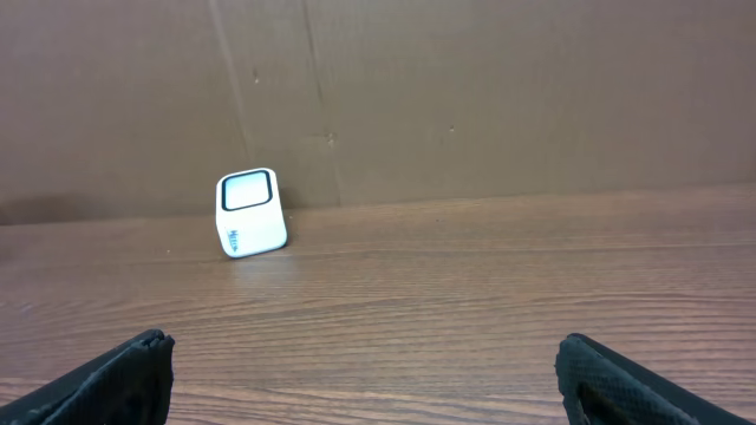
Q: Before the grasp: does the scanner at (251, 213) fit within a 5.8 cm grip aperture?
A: no
